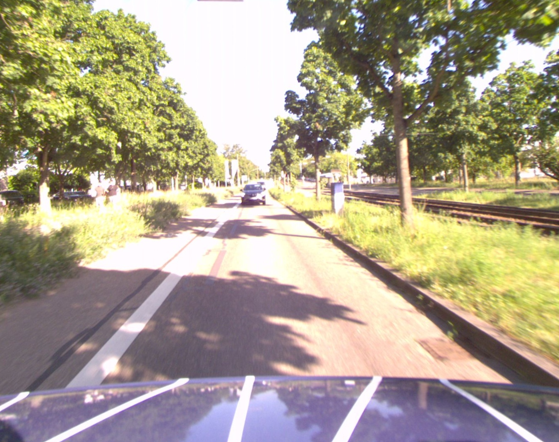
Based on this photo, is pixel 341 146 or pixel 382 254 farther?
pixel 341 146

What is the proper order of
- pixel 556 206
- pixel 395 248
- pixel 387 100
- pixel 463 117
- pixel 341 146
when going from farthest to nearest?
pixel 463 117 → pixel 341 146 → pixel 556 206 → pixel 387 100 → pixel 395 248

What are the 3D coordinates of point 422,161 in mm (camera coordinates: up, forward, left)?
(9648, 61510, -22463)

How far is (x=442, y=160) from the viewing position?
52.4m

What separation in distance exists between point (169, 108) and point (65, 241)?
79.8 feet

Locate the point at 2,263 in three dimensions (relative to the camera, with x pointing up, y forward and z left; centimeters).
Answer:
(-66, 561, 433)

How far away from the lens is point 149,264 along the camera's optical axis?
8.01 metres

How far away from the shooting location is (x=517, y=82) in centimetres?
3795

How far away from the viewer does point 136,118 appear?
1788 cm

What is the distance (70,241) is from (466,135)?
81.5 ft

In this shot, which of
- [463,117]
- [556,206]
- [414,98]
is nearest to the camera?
[414,98]

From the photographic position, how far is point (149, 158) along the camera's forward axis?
33.9 m

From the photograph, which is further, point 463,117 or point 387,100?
point 463,117

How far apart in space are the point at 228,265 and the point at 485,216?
1369cm

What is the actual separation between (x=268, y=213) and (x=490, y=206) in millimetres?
11919

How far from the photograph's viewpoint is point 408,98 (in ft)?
27.9

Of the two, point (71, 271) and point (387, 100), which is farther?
point (387, 100)

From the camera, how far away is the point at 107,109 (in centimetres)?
1638

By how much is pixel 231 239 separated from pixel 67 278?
561 cm

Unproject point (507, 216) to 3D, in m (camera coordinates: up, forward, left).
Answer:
(0.27, 16.24, -9.24)

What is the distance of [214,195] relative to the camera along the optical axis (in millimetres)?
31275

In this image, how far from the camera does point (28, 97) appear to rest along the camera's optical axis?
30.0ft

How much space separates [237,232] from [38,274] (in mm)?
7551
